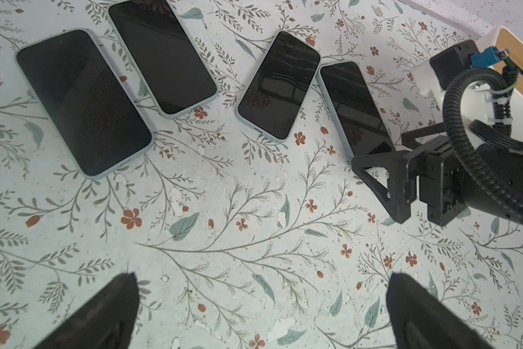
Keeping the black phone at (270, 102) where it is, which way must the phone case at (99, 45) be moved to reach it, right or left?
Right

Gripper should close in on the phone case at (99, 45). Down or up in the image?
Up

Along the gripper's pointing axis, does a displacement of 600 millimeters leave the fingertips short of the plane level with the black phone? Write 1 for yes and 0 for no.
0

To get the black phone to the phone case at (99, 45), which way does it have to go in the frame: down or up?
Up

